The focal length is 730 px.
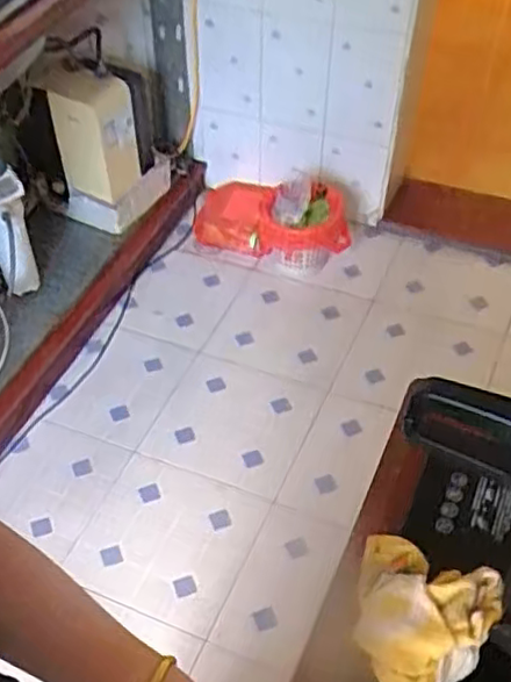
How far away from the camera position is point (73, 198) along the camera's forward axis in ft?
6.600

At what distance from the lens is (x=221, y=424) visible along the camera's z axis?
1.788m

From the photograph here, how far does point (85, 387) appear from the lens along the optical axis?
1859 mm

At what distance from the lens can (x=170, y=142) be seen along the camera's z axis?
7.461 ft

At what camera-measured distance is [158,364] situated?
193.8cm

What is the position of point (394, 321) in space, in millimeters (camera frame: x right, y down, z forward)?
(366, -45, 1996)

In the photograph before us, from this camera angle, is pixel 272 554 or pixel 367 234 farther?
pixel 367 234

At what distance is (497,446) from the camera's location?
0.536m

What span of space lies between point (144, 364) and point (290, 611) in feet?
2.585

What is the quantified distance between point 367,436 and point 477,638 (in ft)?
3.819

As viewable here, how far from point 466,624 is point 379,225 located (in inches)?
69.69

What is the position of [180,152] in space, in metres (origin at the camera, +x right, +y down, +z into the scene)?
(-0.223, -0.539, 2.253)

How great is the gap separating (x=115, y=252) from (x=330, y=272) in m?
0.596

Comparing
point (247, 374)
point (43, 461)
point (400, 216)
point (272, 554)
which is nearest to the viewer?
point (272, 554)

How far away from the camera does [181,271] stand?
7.063 feet

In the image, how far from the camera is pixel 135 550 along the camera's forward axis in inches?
60.45

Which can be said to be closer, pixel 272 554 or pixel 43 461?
pixel 272 554

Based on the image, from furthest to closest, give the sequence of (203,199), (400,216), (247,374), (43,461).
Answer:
(400,216) → (203,199) → (247,374) → (43,461)

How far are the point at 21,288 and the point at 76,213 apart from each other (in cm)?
28.6

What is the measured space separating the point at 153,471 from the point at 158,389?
0.263m

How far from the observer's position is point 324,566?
149.4cm

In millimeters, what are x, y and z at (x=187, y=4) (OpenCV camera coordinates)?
(-176, -829, 1993)
